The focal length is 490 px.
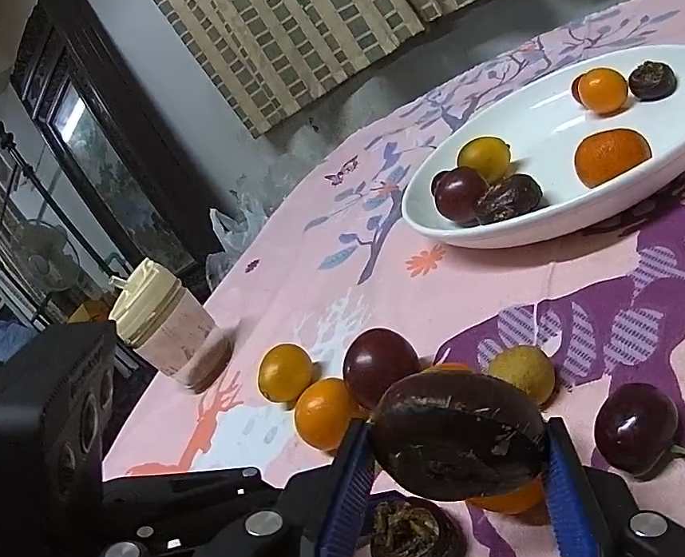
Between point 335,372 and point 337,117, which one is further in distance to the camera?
point 337,117

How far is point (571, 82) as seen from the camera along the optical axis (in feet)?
1.253

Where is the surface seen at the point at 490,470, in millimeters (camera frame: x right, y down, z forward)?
(32, 43, 101)

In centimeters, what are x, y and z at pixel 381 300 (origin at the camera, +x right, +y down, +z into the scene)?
(2.7, 1.5, 34.1)

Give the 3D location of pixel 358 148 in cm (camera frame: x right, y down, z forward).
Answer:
(2.0, -20.2, 75.0)

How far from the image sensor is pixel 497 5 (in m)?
1.007

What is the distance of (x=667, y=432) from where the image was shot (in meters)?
0.120

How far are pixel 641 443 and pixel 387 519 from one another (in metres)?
0.094

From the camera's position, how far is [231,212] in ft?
6.141

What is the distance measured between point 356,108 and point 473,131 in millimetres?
1012

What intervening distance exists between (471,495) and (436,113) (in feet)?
2.004

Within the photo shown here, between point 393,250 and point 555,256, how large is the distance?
16.0cm

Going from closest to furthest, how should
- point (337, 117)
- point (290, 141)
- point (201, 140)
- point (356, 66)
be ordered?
1. point (356, 66)
2. point (337, 117)
3. point (290, 141)
4. point (201, 140)

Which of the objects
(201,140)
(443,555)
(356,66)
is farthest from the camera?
(201,140)

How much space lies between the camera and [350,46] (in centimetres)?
111.8

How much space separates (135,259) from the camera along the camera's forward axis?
79.12 inches

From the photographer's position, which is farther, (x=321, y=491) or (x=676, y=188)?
(x=676, y=188)

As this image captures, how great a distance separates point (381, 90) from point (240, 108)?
1.458ft

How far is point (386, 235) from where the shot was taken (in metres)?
0.423

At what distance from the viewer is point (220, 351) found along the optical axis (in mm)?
471

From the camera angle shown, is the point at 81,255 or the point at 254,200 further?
the point at 81,255

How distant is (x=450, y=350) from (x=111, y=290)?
2463mm

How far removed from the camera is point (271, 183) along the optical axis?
1423 mm
